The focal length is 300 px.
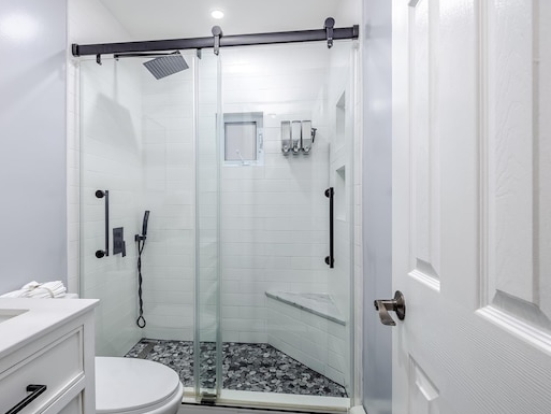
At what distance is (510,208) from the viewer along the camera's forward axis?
0.41m

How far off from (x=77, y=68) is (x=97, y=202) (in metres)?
0.77

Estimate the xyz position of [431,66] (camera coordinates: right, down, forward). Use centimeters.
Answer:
(31, -28, 62)

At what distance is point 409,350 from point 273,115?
1.76m

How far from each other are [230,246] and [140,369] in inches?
36.8

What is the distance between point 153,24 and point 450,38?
7.21ft

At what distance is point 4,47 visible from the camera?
109 centimetres

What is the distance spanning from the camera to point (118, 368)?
4.10ft

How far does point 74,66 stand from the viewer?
1577mm

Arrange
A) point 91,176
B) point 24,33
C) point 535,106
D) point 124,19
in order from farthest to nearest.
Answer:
point 124,19 > point 91,176 > point 24,33 > point 535,106

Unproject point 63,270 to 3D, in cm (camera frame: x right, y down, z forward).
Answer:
(-115, 34, 150)

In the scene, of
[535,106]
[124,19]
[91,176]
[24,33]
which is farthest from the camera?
[124,19]

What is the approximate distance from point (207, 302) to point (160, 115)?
4.16 feet

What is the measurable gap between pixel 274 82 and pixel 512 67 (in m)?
1.74

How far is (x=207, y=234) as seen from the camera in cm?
178

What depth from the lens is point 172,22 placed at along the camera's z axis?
206 cm

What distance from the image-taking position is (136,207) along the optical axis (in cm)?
193

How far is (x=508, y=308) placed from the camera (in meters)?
0.42

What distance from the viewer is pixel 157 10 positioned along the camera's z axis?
1.93 meters

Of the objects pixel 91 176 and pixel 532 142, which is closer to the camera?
pixel 532 142

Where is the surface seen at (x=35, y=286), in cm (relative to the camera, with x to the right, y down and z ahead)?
(-100, 33, 114)

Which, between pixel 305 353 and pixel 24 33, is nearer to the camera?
pixel 24 33

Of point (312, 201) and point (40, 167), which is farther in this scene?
point (312, 201)
